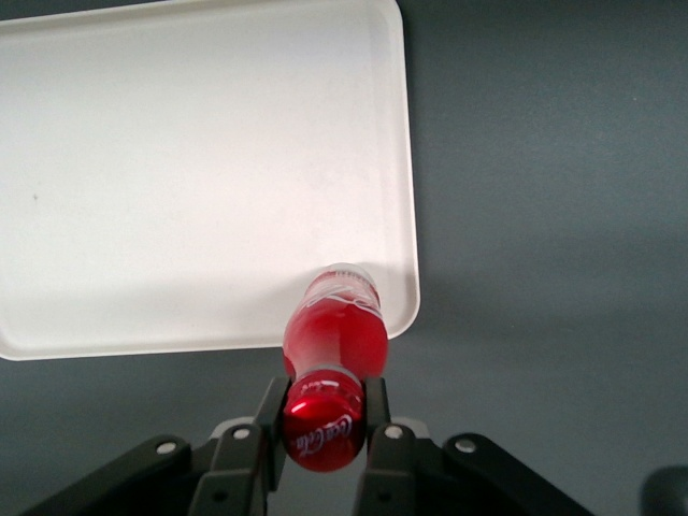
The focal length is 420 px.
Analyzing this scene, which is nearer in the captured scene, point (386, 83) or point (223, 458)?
point (223, 458)

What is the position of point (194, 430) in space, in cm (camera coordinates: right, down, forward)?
(-13.8, 15.4, 36.7)

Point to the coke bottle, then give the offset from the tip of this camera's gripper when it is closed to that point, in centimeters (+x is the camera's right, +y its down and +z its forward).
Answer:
(334,345), offset (0.4, -1.9, 1.0)

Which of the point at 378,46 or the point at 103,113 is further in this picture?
the point at 103,113

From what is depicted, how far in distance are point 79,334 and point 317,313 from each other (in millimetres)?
284

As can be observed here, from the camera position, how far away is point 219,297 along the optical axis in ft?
1.125

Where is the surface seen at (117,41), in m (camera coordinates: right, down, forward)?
(-0.177, -0.166, 0.314)

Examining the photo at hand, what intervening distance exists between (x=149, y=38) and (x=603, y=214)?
14.60 inches

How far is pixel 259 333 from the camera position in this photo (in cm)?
34.6

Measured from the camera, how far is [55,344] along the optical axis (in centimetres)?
36.0

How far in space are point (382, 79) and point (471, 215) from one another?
0.123m

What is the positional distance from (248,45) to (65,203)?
198mm

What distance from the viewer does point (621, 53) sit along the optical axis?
0.295 metres

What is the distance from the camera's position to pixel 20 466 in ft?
1.261

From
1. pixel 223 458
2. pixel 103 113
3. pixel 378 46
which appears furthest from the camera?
pixel 103 113

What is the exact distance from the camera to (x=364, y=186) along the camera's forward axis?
1.050ft

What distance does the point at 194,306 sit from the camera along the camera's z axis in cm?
34.6

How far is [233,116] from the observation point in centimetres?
31.8
